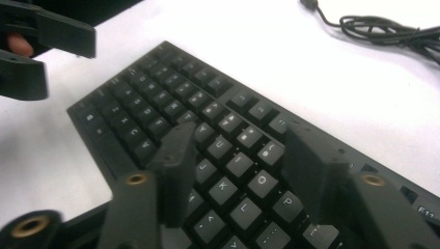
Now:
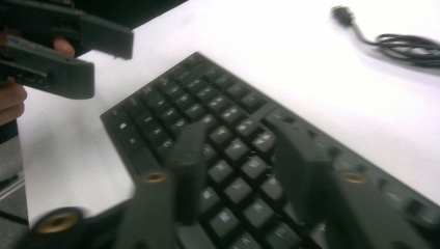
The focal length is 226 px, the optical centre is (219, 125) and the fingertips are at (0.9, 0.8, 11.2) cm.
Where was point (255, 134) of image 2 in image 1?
[240, 129]
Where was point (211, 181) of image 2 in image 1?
[194, 182]
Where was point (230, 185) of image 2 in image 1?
[215, 185]
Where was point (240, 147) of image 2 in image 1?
[223, 144]
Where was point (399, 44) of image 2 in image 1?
[359, 24]
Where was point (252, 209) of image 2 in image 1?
[239, 209]
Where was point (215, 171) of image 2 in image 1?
[198, 171]
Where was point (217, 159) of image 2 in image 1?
[200, 158]
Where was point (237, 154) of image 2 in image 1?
[220, 151]
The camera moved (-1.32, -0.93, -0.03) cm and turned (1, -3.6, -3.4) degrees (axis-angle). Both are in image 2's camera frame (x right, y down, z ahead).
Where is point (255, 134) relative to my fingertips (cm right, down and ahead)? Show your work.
Same point in image 1: (240, 129)
Lens distortion: small
Without the rotation = (240, 129) rotated by (-1, 3.6, 3.4) degrees = (254, 135)
Shift in x = 254 − 255 = -1 px, too small to triangulate
Depth by eye ≈ 16.5 cm
Right of the camera = (x − centre x) × depth ÷ focal length = (255 − 219) × 16.5 ÷ 226 = 2.6 cm
Down from the camera = (y − centre y) × depth ÷ focal length = (134 − 125) × 16.5 ÷ 226 = 0.7 cm
Offset = (right, down, depth) − fingertips = (2.6, 0.7, 16.5) − (0.9, 0.8, 11.2) = (1.7, -0.1, 5.3) cm
Between the fingers? no
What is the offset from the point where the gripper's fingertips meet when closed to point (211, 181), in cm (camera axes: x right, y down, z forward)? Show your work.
Same point in image 1: (194, 182)
Lens distortion: small
Without the rotation = (194, 182) rotated by (-1, 3.6, 3.4) degrees = (205, 185)
Shift in x = 205 − 211 = -6 px, too small to triangulate
Depth by eye ≈ 15.2 cm
Right of the camera = (x − centre x) × depth ÷ focal length = (211 − 219) × 15.2 ÷ 226 = -0.5 cm
Down from the camera = (y − centre y) × depth ÷ focal length = (181 − 125) × 15.2 ÷ 226 = 3.8 cm
Offset = (right, down, depth) − fingertips = (-0.5, 3.8, 15.2) − (0.9, 0.8, 11.2) = (-1.4, 3.0, 4.0) cm
Between the fingers? no
